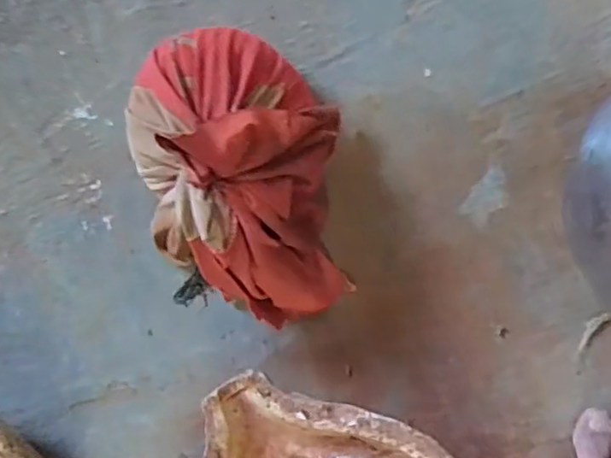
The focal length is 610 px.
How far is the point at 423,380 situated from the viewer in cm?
56.6

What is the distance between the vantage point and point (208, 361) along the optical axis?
582mm

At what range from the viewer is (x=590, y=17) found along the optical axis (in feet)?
1.695

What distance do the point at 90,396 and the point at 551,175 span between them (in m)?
0.472

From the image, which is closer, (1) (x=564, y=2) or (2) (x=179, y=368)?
(1) (x=564, y=2)

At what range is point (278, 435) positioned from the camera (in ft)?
1.813

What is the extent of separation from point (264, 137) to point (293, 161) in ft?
0.114

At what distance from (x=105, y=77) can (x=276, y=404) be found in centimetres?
32.9

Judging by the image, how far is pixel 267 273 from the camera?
501 mm

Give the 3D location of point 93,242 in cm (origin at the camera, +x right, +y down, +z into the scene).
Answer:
(-19.7, 1.2, 56.8)

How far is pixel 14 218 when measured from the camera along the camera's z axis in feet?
1.846

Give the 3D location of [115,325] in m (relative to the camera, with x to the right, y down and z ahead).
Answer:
(-0.179, 0.091, 0.579)

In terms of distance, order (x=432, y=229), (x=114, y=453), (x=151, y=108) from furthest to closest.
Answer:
(x=114, y=453)
(x=432, y=229)
(x=151, y=108)

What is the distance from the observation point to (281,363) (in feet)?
1.894

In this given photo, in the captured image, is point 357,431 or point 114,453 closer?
point 357,431

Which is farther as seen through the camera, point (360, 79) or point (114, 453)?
point (114, 453)

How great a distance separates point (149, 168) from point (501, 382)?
0.367 metres

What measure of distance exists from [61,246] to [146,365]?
0.136 m

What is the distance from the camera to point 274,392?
21.02 inches

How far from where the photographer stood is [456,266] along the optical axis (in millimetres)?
549

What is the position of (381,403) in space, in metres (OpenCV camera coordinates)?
(0.071, 0.163, 0.572)

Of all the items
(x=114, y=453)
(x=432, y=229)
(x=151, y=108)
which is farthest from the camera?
(x=114, y=453)

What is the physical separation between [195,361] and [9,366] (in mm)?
182
